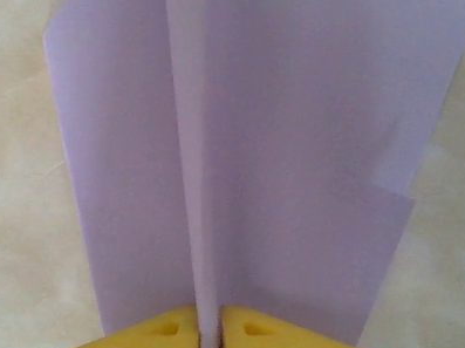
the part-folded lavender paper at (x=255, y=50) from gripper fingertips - 67 millimetres
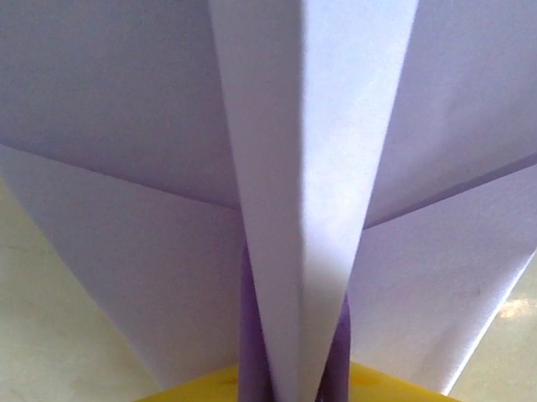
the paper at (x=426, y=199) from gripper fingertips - 49 millimetres
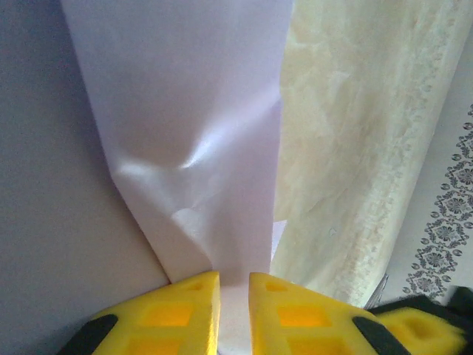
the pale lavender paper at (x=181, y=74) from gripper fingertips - 66 millimetres
